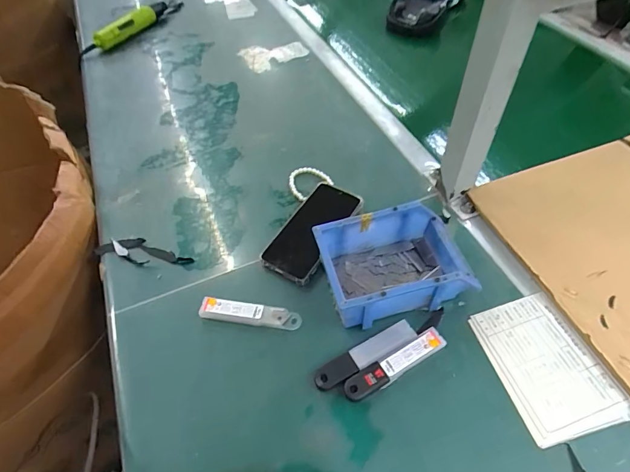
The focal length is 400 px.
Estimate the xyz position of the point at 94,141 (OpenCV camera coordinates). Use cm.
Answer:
(-43.4, -18.6, 78.2)

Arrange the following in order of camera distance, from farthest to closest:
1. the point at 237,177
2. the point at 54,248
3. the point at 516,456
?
the point at 237,177 → the point at 54,248 → the point at 516,456

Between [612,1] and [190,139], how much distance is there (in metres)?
0.918

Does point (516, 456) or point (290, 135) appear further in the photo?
point (290, 135)

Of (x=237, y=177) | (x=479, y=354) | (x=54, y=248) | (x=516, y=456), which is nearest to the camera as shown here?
(x=516, y=456)

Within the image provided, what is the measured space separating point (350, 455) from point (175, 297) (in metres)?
0.286

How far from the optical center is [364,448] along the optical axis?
40.8cm

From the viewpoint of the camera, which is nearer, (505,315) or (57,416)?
(505,315)

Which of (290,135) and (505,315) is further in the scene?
(290,135)

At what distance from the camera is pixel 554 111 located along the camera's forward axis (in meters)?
1.054

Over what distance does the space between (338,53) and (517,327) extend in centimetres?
62.9

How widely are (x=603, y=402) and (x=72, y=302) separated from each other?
2.277ft

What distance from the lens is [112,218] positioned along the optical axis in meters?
0.612

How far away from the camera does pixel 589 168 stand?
577 millimetres

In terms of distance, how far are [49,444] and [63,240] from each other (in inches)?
15.93

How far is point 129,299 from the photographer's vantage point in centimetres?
53.1

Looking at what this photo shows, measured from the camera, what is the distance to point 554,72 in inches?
38.23

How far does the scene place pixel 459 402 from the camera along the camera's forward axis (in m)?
0.437

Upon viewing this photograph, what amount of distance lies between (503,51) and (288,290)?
1.199ft

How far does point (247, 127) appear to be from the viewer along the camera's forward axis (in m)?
0.716

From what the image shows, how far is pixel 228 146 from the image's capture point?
0.683m

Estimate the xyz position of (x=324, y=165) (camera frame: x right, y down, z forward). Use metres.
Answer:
(0.019, -0.137, 0.773)

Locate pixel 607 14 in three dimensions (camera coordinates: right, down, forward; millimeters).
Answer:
(626, -473, 849)
